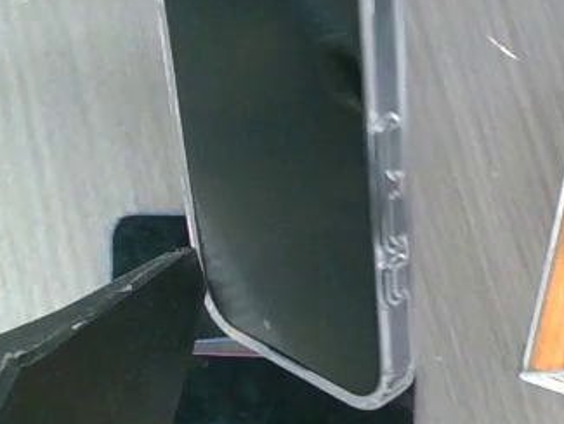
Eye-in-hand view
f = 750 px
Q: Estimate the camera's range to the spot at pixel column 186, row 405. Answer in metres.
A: About 0.414 metres
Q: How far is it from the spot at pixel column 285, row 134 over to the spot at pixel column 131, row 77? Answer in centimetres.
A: About 30.9 centimetres
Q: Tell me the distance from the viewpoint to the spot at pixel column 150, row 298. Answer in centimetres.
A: About 13.3 centimetres
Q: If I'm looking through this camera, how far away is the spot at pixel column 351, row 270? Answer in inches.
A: About 6.3 inches
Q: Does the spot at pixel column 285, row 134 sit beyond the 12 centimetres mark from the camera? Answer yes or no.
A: Yes
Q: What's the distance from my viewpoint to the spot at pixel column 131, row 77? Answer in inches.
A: About 17.9 inches
